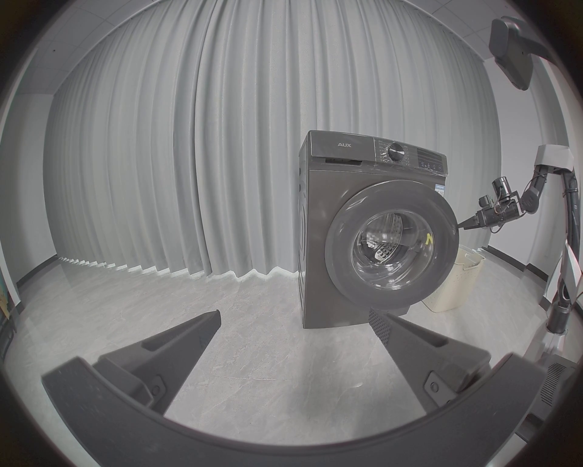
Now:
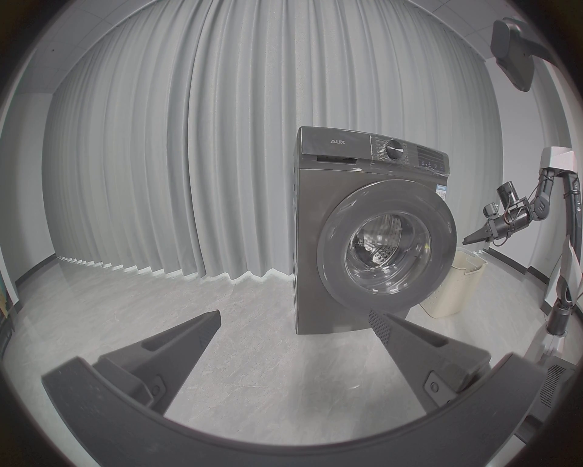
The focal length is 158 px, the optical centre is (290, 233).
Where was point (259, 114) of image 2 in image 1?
[264, 116]
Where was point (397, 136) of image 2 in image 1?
[398, 138]
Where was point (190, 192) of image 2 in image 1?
[197, 192]
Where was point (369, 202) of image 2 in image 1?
[373, 200]
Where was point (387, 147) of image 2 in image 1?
[389, 149]
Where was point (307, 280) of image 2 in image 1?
[314, 276]
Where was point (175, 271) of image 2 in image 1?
[180, 270]
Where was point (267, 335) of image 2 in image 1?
[275, 330]
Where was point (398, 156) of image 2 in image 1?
[399, 158]
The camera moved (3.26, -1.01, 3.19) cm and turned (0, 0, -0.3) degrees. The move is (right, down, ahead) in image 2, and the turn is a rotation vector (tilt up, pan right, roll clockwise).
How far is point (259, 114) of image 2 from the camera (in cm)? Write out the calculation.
Match in image 1: (264, 116)
Lens distortion: too large to triangulate
Estimated depth ≈ 79.5 cm
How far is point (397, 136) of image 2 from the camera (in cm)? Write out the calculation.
Match in image 1: (398, 138)
Lens distortion: too large to triangulate
Estimated depth ≈ 84.2 cm
